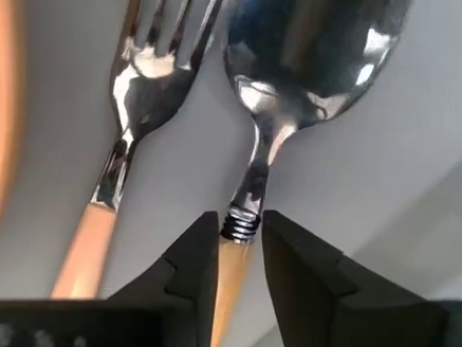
Query: When laying out callouts, which side of the tan-orange handle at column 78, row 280, right or left, is nearer the gripper?
Result: right
Query: Between saying the tan-orange handle is on the photo's right and saying it is on the photo's left, which is the mistake, the second or the first?
Result: the first
